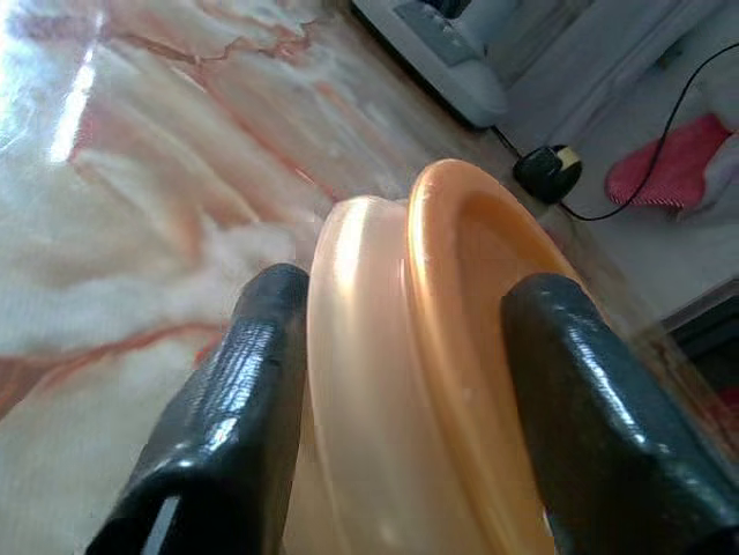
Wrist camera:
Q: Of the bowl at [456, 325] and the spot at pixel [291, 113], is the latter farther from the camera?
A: yes
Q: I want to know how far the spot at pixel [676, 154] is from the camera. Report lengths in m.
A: 0.639m
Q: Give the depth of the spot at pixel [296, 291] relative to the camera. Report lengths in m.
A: 0.093m
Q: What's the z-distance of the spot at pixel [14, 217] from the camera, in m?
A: 0.115m
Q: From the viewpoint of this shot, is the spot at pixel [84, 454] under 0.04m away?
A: no
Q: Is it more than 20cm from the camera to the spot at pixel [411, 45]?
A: yes
